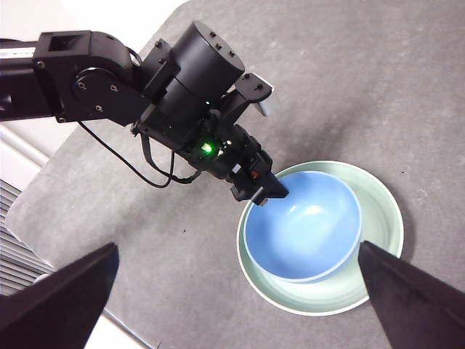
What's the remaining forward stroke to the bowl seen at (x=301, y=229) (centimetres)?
25.3 cm

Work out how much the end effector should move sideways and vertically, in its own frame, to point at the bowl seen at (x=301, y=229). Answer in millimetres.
79 mm to the right / 142 mm down

